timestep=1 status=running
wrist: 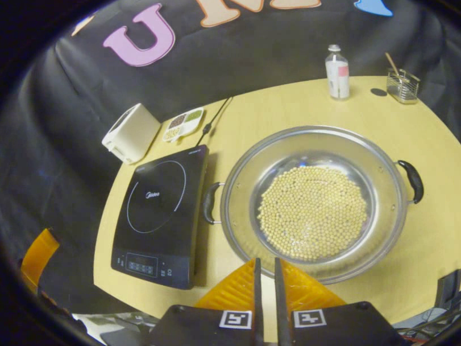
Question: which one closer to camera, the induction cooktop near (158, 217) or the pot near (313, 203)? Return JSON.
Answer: {"result": "pot"}

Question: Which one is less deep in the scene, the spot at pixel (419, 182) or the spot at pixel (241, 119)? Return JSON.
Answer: {"result": "spot at pixel (419, 182)"}

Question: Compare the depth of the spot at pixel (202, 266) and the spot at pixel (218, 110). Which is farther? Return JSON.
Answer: {"result": "spot at pixel (218, 110)"}

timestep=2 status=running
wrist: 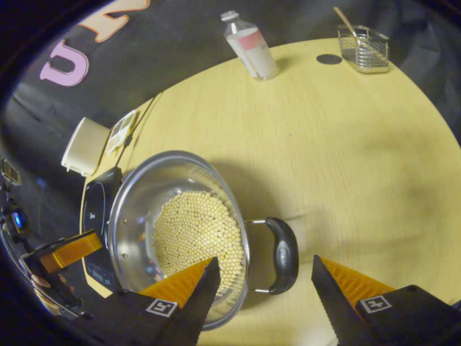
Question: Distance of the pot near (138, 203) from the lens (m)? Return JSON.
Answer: {"result_m": 0.301}

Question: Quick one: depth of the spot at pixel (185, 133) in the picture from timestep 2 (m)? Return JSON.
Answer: {"result_m": 0.371}

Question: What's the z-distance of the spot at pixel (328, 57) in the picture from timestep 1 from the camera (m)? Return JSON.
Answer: {"result_m": 0.330}

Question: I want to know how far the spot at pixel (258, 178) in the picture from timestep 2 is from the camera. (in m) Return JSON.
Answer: {"result_m": 0.247}

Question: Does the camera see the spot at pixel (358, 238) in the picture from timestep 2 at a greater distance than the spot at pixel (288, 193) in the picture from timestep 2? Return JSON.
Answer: {"result": false}

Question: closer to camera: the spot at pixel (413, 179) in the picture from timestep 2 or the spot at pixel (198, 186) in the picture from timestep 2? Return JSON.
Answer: {"result": "spot at pixel (413, 179) in the picture from timestep 2"}

